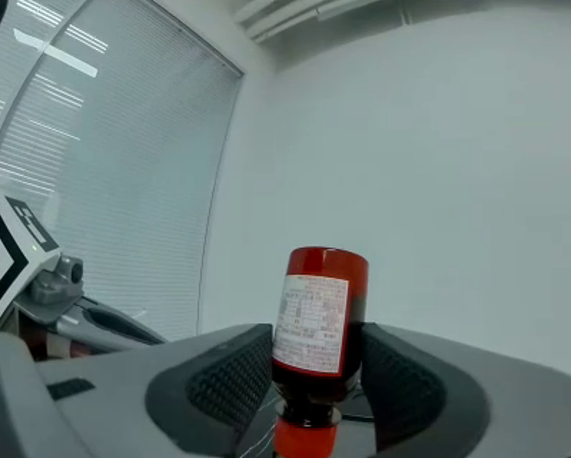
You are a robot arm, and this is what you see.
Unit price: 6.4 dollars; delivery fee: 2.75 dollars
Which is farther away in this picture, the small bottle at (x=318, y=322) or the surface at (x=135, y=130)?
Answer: The surface at (x=135, y=130)
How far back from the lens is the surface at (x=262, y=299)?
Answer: 1.230 m
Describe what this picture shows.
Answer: A gripper with dark textured finger pads holds an upside-down reddish-brown bottle in a room with pale walls and a window with blinds.
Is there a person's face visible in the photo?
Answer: No, there isn't.
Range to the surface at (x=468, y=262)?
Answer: 0.643 m
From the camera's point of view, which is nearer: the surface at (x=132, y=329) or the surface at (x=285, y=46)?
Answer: The surface at (x=132, y=329)
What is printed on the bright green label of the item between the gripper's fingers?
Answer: The label is white, not green, with small printed text.
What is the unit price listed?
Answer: The unit price is 6.4 dollars.
